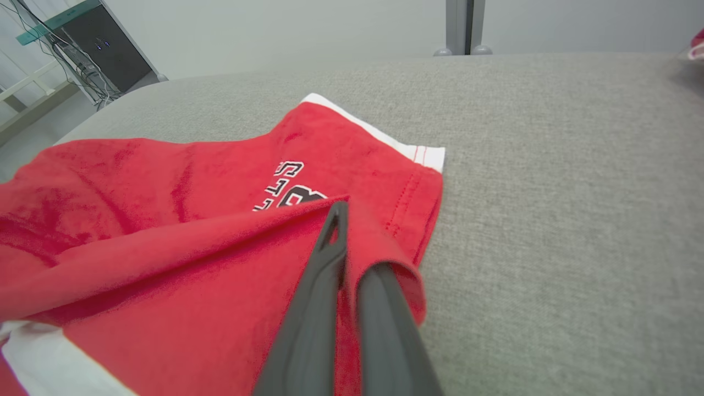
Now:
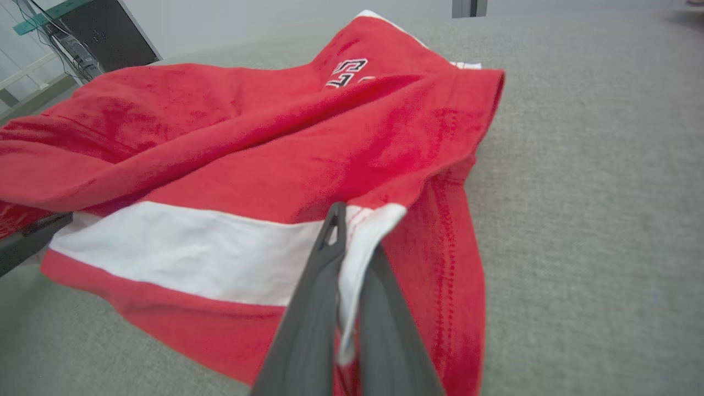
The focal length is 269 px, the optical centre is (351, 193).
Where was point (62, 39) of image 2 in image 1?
[65, 48]
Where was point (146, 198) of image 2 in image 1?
[60, 337]
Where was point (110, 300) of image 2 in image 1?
out of view
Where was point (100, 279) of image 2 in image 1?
out of view
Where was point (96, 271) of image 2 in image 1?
out of view
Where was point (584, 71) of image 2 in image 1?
[563, 163]
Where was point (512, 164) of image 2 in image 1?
[457, 308]
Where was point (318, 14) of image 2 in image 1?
[308, 31]
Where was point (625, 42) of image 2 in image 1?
[618, 116]
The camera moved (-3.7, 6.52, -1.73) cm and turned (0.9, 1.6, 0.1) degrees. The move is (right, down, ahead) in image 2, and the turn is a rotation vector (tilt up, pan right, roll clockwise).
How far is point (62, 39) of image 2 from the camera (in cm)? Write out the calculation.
Same point in image 1: (65, 48)
Lens distortion: too large to triangulate
Depth by eye ≈ 130.2 cm
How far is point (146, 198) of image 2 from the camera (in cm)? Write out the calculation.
Same point in image 1: (60, 337)
Lens distortion: too large to triangulate
Depth by eye ≈ 12.6 cm
